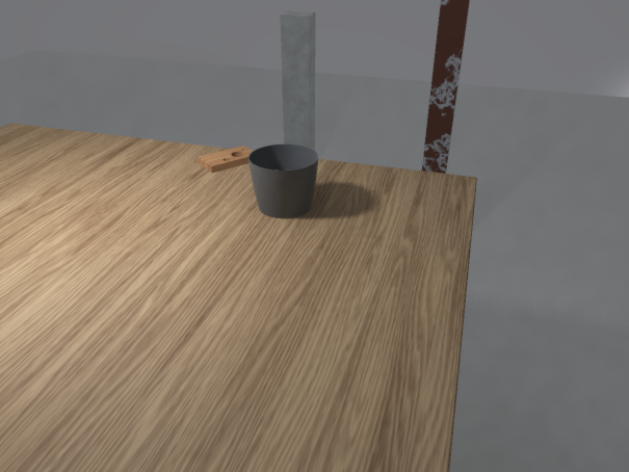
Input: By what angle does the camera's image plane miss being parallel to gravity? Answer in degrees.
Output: 30 degrees
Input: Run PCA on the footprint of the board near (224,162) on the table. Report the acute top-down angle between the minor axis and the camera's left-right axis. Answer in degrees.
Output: 54 degrees
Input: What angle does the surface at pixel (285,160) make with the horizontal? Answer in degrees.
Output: 84 degrees
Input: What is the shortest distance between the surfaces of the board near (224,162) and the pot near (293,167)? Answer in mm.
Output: 158 mm
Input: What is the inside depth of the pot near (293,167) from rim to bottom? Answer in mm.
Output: 94 mm
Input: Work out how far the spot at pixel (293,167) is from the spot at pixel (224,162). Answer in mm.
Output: 188 mm
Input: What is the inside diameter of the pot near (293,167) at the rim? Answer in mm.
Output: 118 mm
